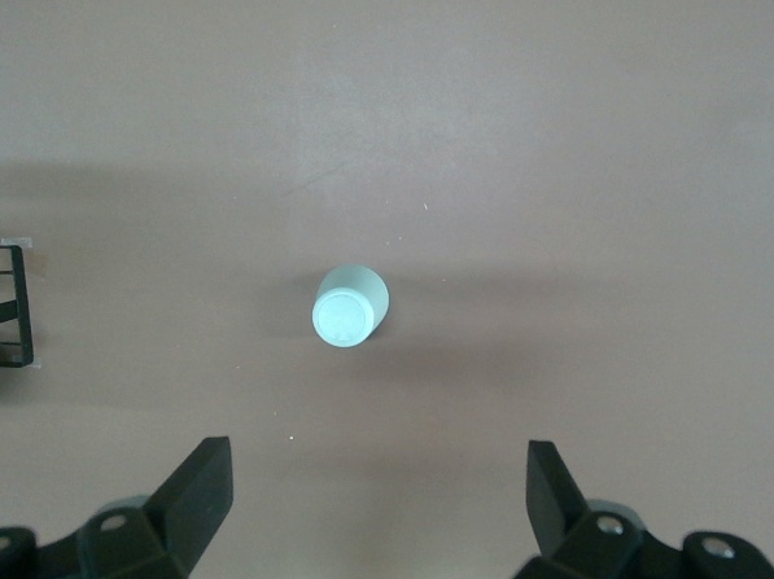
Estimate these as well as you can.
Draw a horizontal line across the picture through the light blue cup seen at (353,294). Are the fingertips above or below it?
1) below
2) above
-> 1
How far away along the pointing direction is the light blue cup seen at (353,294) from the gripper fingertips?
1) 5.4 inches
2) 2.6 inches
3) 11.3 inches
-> 3
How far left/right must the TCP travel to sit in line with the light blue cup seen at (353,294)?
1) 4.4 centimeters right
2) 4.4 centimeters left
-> 2
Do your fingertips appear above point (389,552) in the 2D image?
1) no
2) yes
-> 2
